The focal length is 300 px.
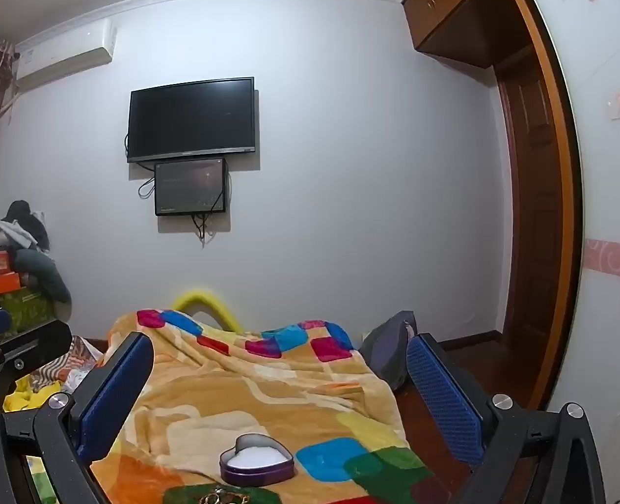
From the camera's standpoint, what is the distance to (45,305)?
1.329 m

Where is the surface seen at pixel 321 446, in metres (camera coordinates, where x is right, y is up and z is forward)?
(0.026, -0.307, 0.410)

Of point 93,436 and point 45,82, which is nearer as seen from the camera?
point 93,436

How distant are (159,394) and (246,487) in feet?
0.972

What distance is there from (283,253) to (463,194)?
48.22 inches

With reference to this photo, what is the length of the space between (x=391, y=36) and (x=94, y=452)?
222.8 centimetres

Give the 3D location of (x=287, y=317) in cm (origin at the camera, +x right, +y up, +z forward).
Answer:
(-12.2, -36.7, 168.8)

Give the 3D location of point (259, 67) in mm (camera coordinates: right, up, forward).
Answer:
(-266, 1067, 1505)

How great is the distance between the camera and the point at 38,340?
9.1 centimetres

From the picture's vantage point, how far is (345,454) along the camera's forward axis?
0.387 meters

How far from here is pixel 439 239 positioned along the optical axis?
5.845 feet

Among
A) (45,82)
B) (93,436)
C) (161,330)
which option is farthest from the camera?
(45,82)

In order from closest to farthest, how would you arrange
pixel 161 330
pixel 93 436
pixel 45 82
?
pixel 93 436 → pixel 161 330 → pixel 45 82

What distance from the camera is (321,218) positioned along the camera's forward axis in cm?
165.4

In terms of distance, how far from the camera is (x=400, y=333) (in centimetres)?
153.0

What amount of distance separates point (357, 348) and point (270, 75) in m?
1.687

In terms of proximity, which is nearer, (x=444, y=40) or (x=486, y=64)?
(x=444, y=40)

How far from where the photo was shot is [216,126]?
1.447 metres

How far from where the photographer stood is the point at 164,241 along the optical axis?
1.540 meters

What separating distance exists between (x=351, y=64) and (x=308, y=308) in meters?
1.482

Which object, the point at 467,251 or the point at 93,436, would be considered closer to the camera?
the point at 93,436

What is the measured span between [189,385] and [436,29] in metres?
2.042

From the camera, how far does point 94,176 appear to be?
1.426m
